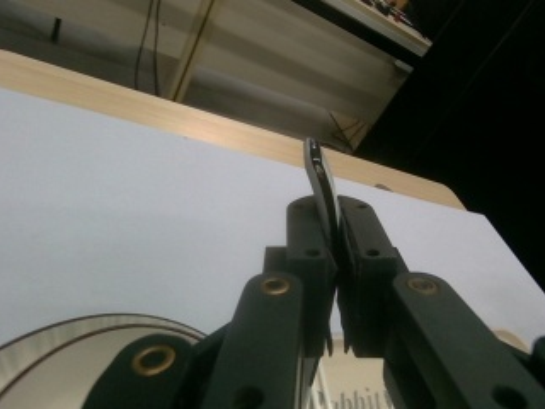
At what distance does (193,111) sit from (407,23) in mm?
1912

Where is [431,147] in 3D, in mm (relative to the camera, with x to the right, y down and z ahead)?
(678, -243, 1535)

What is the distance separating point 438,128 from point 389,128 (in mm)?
199

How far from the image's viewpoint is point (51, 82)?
40.4 centimetres

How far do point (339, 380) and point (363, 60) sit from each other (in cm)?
172.8

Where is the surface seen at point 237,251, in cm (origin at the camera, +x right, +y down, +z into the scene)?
(-3.1, 4.2, 33.5)

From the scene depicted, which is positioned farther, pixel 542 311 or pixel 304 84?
pixel 304 84

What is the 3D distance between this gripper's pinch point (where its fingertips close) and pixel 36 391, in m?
0.126

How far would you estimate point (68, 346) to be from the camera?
0.506ft

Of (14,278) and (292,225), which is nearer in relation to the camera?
(292,225)

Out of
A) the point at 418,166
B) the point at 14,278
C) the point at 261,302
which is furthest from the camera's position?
the point at 418,166

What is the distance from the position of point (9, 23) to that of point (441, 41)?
1.580 metres

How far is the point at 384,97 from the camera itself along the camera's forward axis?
6.496 ft

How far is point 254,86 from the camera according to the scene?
176.7 centimetres

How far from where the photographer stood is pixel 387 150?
162.1 centimetres

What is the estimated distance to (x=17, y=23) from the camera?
55.32 inches

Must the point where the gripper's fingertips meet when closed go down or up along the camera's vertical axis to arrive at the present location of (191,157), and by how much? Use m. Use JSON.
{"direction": "up", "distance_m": 0.057}

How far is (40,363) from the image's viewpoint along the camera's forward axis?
0.145m

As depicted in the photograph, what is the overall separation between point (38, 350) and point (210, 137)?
0.333 meters

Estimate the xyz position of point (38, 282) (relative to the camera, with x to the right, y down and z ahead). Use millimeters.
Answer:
(-146, 48, 237)

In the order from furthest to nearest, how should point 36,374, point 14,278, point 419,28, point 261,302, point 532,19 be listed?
point 419,28
point 532,19
point 14,278
point 36,374
point 261,302

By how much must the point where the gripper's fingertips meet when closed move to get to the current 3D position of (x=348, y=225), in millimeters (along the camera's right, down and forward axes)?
(3, -2, -21)

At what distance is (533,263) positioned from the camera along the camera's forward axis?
1052 mm

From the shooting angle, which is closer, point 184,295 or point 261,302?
point 261,302

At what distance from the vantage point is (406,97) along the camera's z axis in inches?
57.46

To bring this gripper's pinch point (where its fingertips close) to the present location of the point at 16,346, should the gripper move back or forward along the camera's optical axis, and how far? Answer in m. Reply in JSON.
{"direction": "forward", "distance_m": 0.068}

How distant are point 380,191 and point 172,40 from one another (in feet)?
3.934
